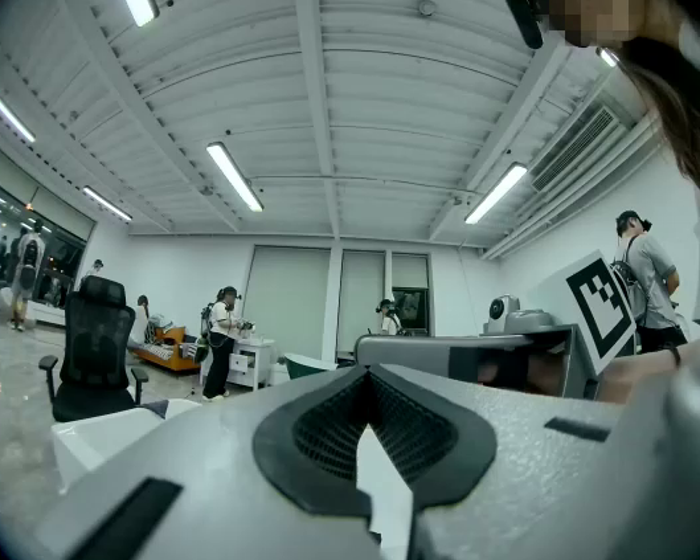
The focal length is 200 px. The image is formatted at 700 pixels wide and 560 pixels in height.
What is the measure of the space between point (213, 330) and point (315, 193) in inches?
91.89

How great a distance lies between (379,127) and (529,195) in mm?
2372

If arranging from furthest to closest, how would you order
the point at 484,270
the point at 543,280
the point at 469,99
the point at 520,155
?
the point at 484,270 > the point at 543,280 > the point at 520,155 > the point at 469,99

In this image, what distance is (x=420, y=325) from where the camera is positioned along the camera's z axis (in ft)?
11.14

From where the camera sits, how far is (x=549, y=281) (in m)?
2.21

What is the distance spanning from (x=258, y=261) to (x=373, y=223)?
2.32 metres

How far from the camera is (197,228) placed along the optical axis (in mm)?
3605

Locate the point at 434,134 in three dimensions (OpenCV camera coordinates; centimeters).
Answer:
(83.9, -146.7, 161.5)

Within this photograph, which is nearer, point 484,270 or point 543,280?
point 543,280

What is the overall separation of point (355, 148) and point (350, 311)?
253.9 centimetres

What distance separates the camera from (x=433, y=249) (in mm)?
3579

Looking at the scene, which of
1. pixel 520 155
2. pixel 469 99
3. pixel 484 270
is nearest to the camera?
pixel 469 99

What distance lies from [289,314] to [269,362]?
2.866 feet

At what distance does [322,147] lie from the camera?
175.4 cm

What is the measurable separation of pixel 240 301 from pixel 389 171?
3.30m

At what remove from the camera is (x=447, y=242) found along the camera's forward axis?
3.39m

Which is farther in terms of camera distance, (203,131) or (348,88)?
(203,131)

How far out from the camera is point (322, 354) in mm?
3214

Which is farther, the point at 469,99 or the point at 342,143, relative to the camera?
the point at 342,143

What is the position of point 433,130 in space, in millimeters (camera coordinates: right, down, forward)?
(810, -1480, 1574)

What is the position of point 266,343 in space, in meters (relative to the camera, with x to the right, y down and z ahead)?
(-1.282, 0.982, 2.917)

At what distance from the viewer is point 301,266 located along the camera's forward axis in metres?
3.70

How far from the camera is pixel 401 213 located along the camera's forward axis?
3.05 m
